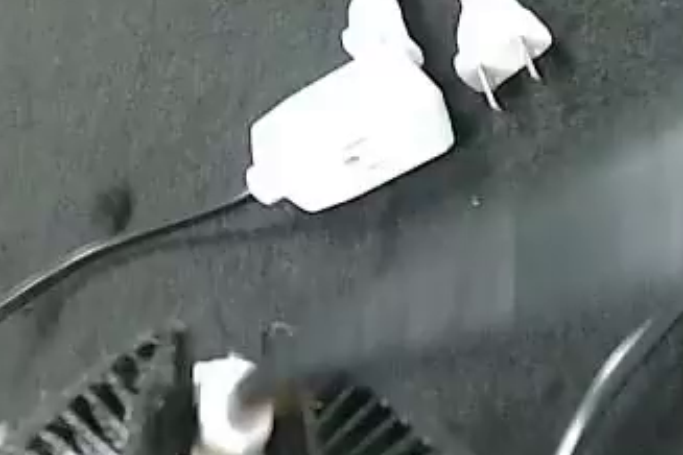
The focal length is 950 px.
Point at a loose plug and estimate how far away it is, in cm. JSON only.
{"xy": [500, 24], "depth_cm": 24.5}
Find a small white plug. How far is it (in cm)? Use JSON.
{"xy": [224, 441], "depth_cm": 12.4}
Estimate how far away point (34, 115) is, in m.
0.384
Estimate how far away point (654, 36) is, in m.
0.232
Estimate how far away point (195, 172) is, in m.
0.314
